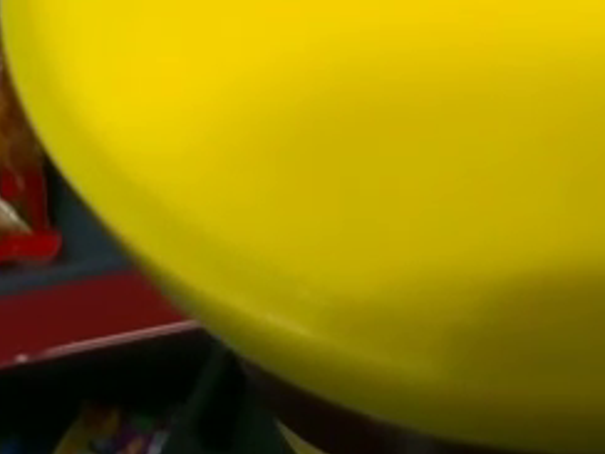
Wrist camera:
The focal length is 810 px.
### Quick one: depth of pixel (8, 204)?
48.2 centimetres

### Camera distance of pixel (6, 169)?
49.5 centimetres

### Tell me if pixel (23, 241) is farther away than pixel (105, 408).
nope

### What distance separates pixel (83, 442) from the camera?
89.0 centimetres

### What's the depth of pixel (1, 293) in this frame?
46.7 centimetres

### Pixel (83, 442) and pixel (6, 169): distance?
47.7 centimetres

